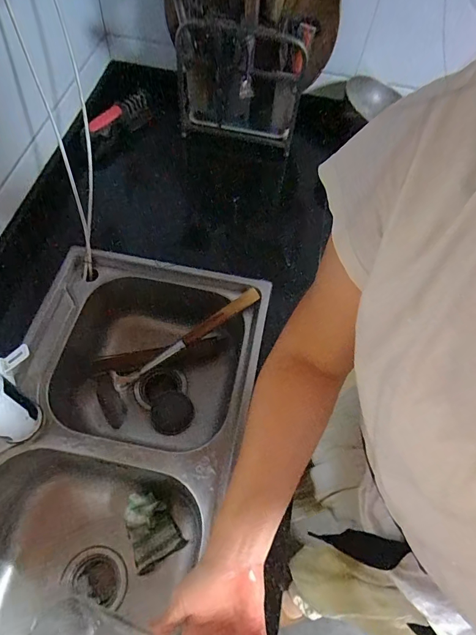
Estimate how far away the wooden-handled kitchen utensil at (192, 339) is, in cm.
74.3
